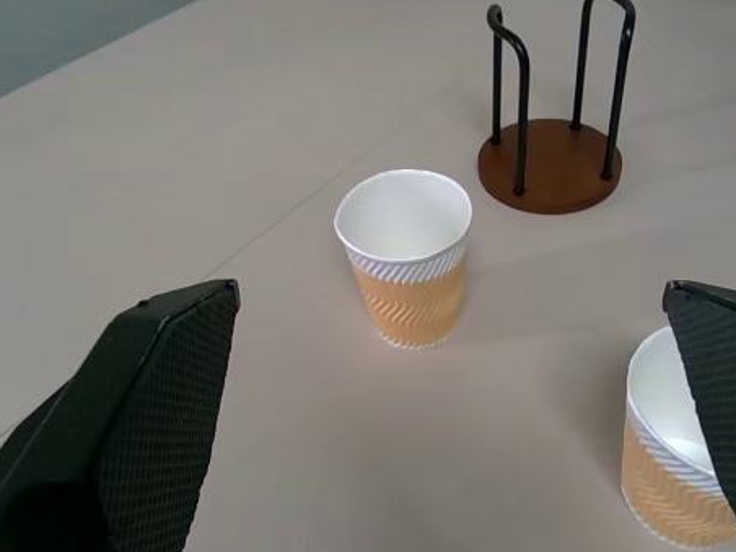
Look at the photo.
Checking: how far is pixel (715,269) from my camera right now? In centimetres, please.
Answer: 38.7 centimetres.
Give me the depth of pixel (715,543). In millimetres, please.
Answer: 269 millimetres.
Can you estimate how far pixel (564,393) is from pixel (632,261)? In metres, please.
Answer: 0.109 metres.
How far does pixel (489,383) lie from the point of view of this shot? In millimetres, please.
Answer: 361 millimetres.
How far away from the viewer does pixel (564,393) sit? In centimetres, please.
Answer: 34.8 centimetres.
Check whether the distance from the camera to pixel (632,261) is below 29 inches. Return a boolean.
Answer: True
